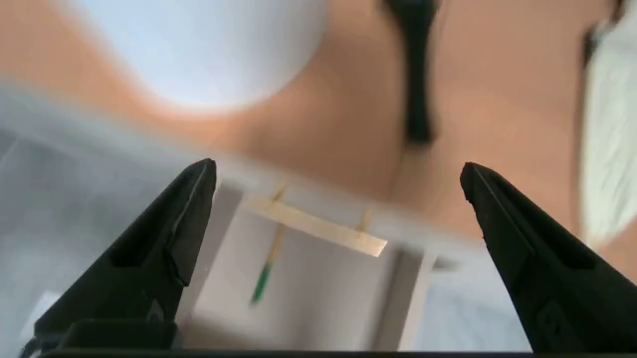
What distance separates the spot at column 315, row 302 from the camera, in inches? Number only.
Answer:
24
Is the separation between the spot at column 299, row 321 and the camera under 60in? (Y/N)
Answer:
Y
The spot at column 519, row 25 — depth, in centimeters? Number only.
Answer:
29
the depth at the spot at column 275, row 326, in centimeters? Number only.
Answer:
59
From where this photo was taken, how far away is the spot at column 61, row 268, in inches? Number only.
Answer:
40
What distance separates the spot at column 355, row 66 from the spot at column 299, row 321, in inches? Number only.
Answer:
19
